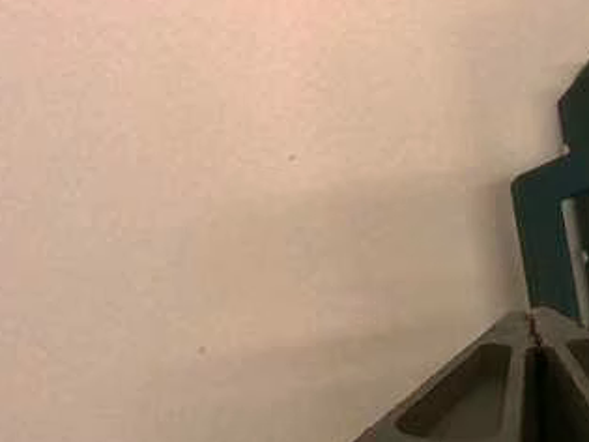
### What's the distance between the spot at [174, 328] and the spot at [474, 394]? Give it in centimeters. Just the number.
29.1

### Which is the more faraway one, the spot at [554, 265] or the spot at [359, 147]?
spot at [359, 147]

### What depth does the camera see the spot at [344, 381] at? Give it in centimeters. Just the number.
37.0

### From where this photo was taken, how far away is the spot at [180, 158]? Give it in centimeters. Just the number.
38.7

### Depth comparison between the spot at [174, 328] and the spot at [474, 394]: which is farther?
spot at [174, 328]

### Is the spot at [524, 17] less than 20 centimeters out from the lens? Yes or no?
no

